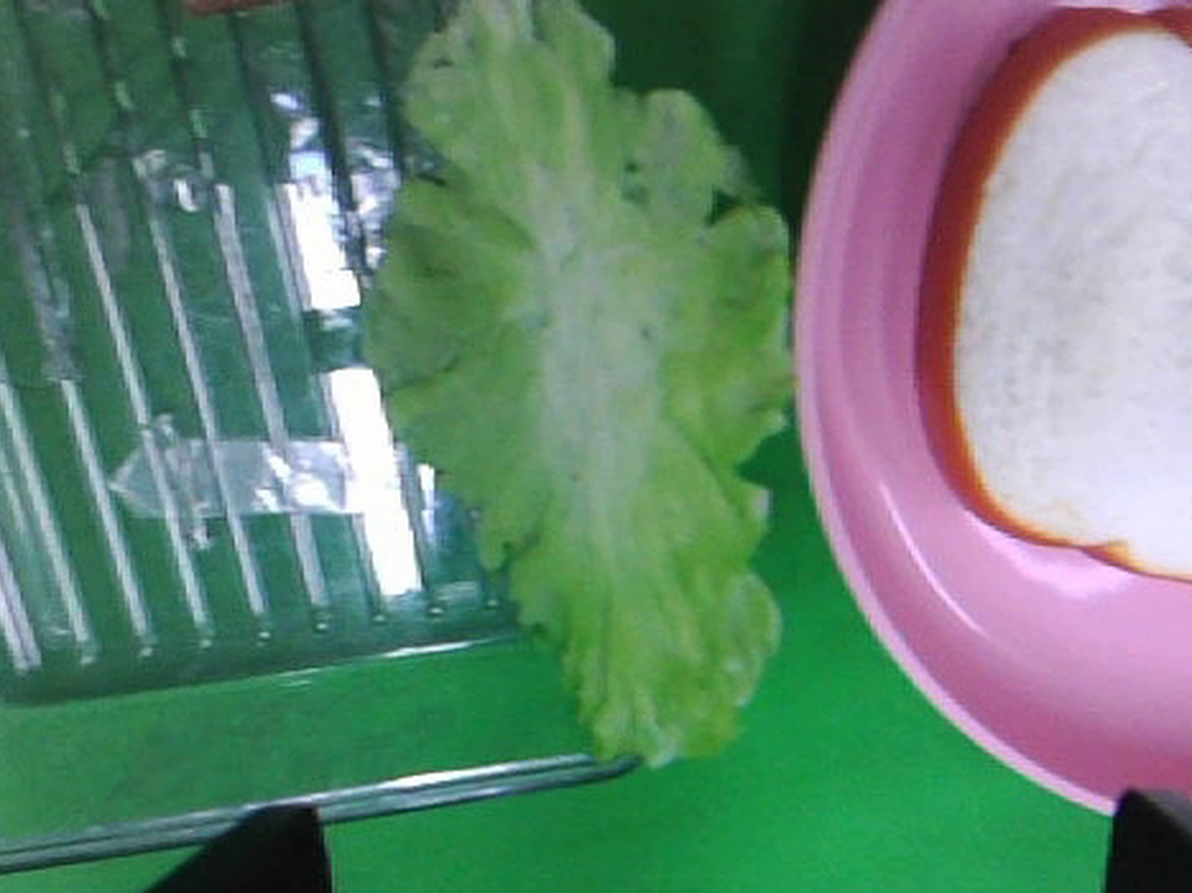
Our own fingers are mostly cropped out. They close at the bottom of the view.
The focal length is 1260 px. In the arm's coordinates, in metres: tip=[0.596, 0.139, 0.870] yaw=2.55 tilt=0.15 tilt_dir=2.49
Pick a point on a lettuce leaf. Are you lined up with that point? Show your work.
Lettuce leaf: pixel (580, 358)
Going straight down, the gripper lands at: (641, 614)
Error right in the picture ~ -0.006 m
Error up in the picture ~ 0.033 m
Picture right, in the arm's axes = (cos(yaw), sin(yaw)) = (cos(2.55), sin(2.55)) = (-0.830, 0.558)
Picture up, in the arm's axes = (-sin(yaw), cos(yaw)) = (-0.558, -0.830)
Move = error right * picture right + error up * picture up = -0.006 * (-0.830, 0.558) + 0.033 * (-0.558, -0.830) = (-0.013, -0.031) m
Target = tip + move = (0.596, 0.139) + (-0.013, -0.031) = (0.583, 0.108) m
Length of the move = sqrt((-0.013)**2 + (-0.031)**2) = 0.034 m
Lined up (within 0.02 m)? 0.034 >= 0.02, so no
